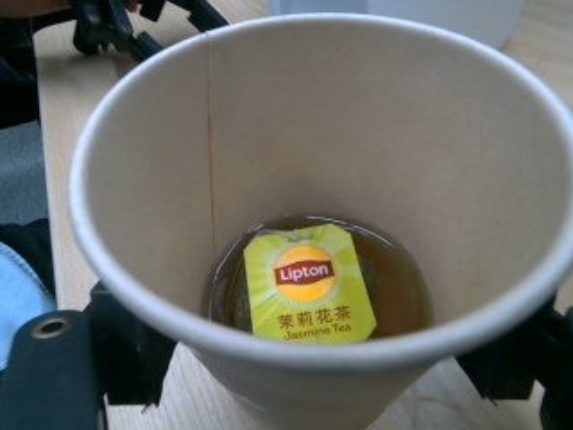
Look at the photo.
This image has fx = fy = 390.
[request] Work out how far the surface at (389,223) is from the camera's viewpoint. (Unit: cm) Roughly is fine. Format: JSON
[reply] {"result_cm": 12}
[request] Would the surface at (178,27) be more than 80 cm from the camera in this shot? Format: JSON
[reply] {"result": false}
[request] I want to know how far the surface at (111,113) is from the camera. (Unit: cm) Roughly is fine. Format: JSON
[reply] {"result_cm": 7}
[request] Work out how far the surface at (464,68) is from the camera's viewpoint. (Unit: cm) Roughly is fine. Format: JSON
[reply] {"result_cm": 8}
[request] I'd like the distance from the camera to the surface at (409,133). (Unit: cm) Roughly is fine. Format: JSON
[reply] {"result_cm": 9}
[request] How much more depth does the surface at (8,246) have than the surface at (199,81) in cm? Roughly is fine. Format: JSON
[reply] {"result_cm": 19}
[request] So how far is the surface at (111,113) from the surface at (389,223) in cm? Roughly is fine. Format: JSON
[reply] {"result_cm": 8}
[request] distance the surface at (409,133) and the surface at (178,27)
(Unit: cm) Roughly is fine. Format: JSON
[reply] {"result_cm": 39}
